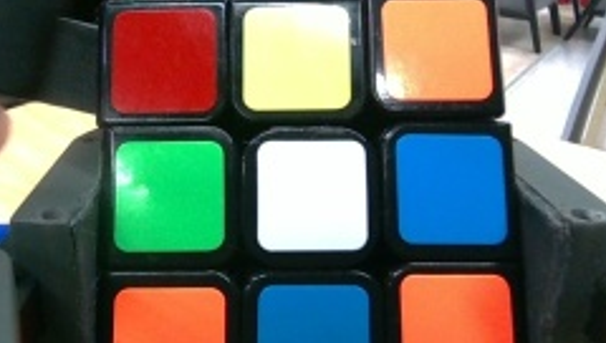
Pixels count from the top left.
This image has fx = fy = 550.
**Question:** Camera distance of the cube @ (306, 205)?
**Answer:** approximately 0.078 meters

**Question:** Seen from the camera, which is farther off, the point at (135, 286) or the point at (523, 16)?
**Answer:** the point at (523, 16)

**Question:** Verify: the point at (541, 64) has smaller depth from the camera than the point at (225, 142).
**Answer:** no

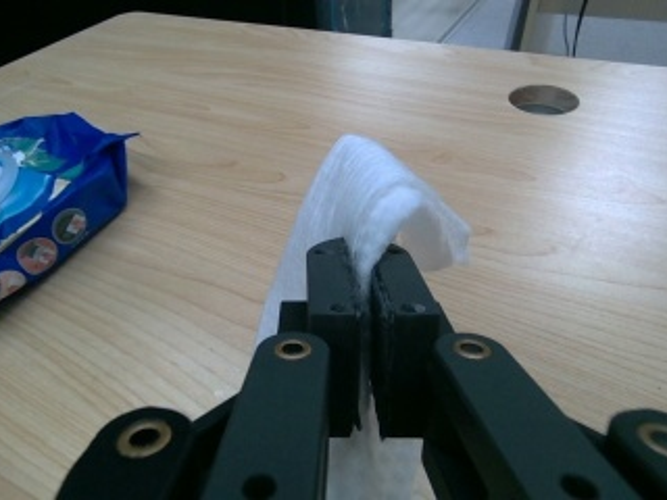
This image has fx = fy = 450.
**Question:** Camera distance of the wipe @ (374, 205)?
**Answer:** approximately 0.096 meters

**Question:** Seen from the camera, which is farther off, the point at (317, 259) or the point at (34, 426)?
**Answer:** the point at (34, 426)

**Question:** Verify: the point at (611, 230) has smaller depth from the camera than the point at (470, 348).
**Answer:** no

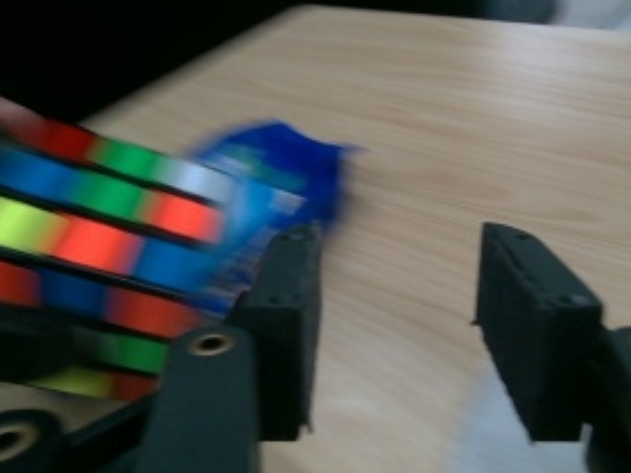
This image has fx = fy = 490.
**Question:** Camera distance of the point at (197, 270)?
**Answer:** approximately 0.136 meters

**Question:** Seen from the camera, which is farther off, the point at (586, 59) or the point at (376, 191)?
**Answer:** the point at (586, 59)

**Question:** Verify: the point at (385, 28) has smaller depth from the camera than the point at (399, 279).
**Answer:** no

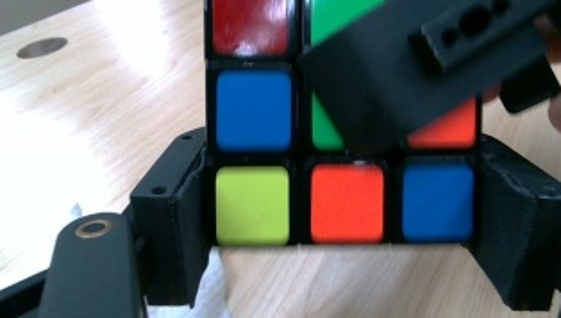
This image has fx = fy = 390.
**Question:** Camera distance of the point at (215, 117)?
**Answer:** approximately 0.078 meters

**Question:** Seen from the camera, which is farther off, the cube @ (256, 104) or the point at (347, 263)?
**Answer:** the point at (347, 263)

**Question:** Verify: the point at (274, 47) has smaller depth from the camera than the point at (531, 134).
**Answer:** yes

